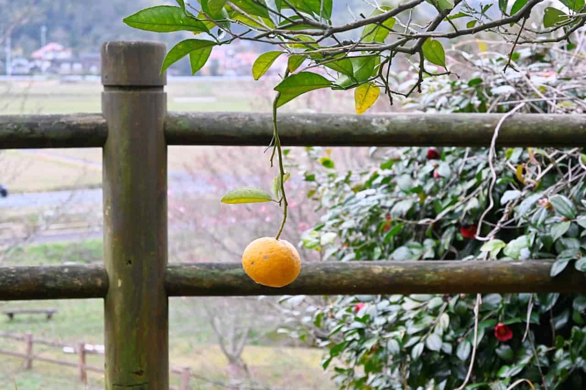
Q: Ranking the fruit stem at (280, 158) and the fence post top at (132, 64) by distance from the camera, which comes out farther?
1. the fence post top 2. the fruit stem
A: 1
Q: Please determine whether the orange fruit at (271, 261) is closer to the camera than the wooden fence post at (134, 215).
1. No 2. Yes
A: 2
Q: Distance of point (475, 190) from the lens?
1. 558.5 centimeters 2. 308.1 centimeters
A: 2
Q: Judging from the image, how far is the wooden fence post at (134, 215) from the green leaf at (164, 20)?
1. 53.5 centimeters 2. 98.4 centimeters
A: 2
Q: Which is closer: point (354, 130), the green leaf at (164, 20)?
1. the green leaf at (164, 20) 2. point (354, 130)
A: 1
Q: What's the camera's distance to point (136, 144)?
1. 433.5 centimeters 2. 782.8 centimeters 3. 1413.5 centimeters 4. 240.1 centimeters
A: 4
